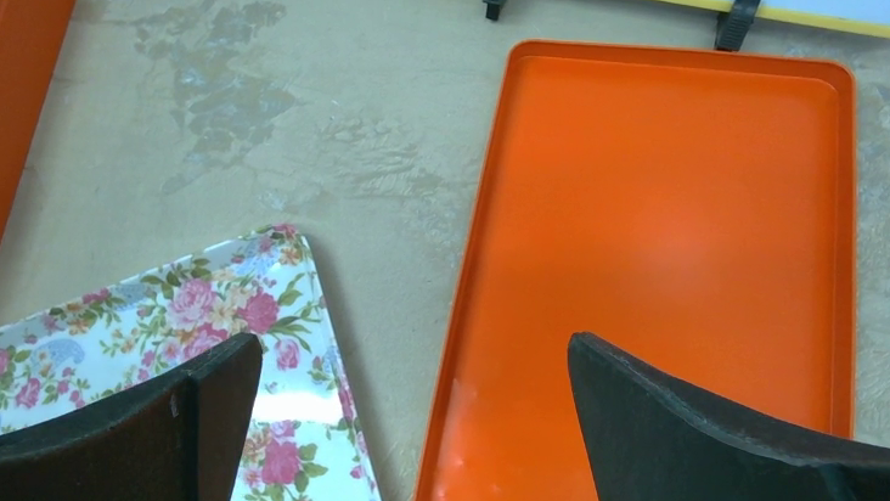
Query: In the direction the fingers point, how far is the orange lid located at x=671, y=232 ahead of the jaws? Use mm. Just the number.
Result: 134
Query: lateral delta fingertips to the orange lid
Use mm.
Result: right: 148
